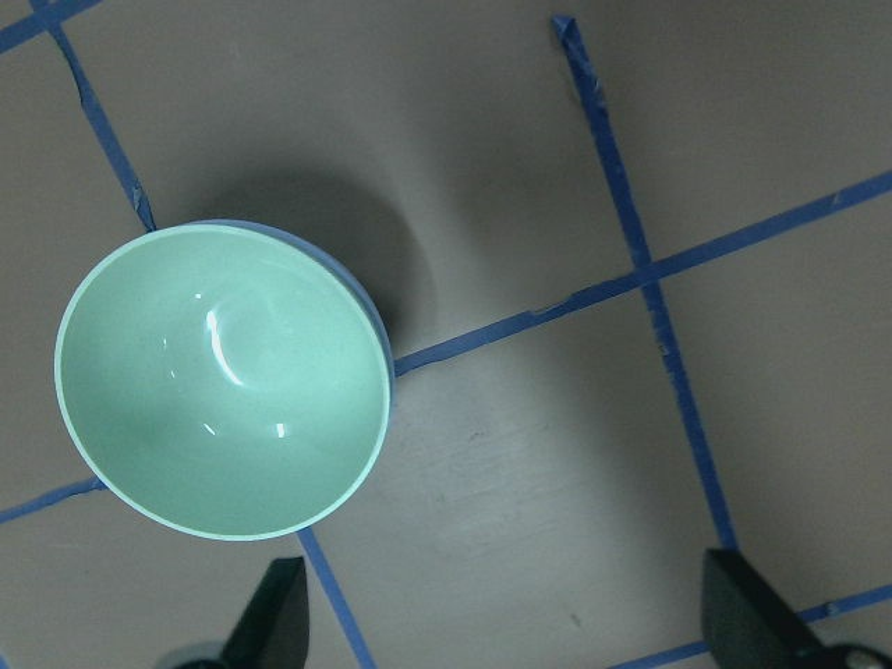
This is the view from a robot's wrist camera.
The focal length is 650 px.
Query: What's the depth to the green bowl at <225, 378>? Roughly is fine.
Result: about 14 inches
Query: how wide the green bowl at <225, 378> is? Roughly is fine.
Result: about 6 inches
